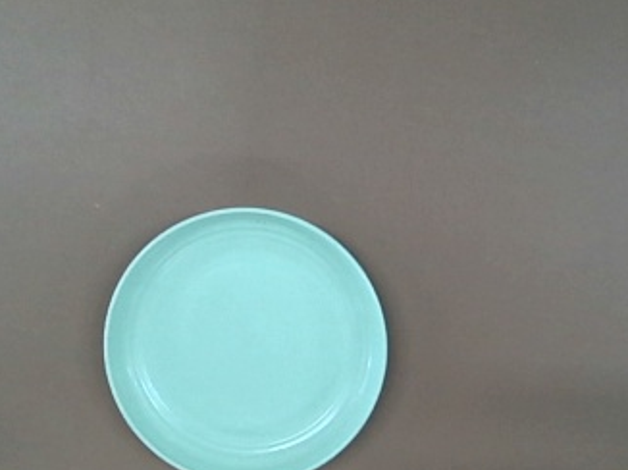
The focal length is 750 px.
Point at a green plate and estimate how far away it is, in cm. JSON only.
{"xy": [245, 343], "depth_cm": 54.2}
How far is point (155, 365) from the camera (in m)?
0.546
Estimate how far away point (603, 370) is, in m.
0.540
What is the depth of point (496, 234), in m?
0.531
